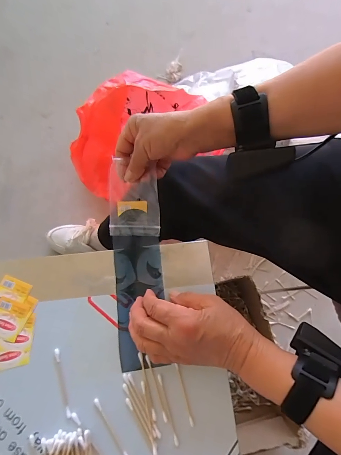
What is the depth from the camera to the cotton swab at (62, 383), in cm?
31.1
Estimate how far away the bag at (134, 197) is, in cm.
35.5
